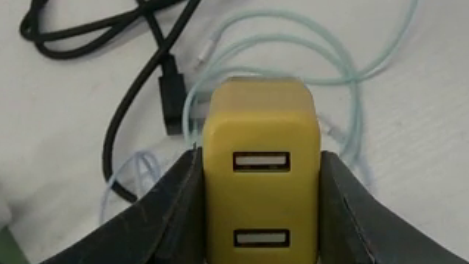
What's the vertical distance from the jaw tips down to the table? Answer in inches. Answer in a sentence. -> To bring its tips level with the table, the hand must descend 8.6 inches.
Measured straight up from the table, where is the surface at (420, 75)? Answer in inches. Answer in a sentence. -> Relative to the table, the height of the surface at (420, 75) is 0.0 inches.
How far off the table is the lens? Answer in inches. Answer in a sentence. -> The camera is 14.3 inches above the table.
